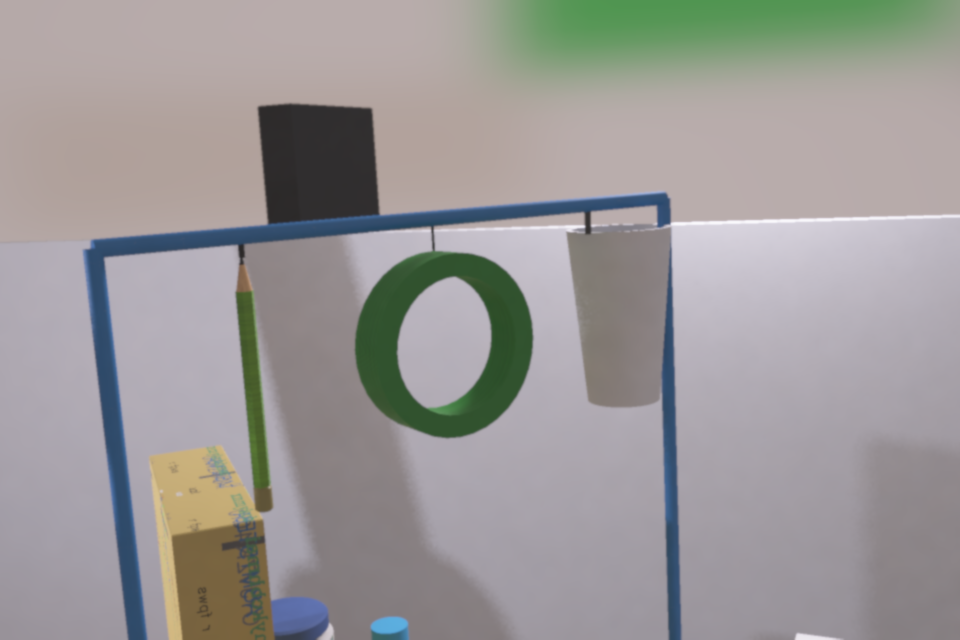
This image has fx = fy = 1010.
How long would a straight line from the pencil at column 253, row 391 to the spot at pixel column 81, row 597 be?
1.159 metres

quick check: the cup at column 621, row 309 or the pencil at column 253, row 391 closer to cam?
the pencil

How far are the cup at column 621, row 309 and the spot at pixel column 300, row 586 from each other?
0.865 metres

